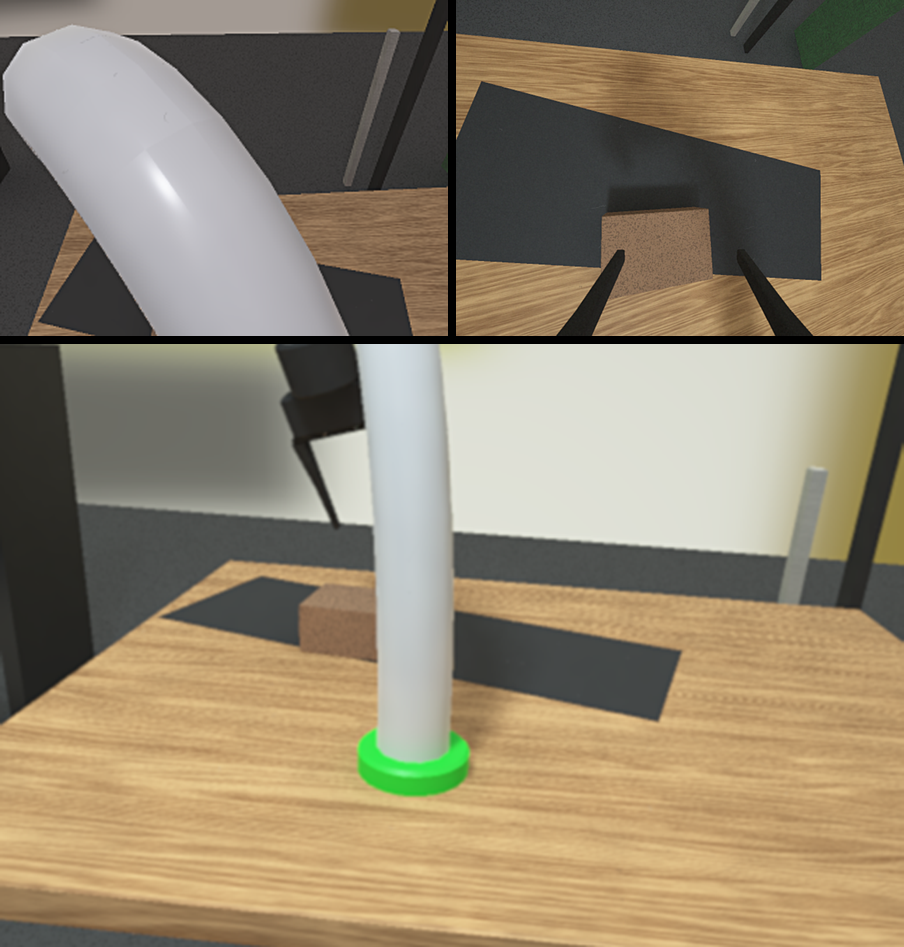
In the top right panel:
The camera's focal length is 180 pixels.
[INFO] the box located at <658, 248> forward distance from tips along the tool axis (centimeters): 7
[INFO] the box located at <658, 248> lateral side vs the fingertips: left
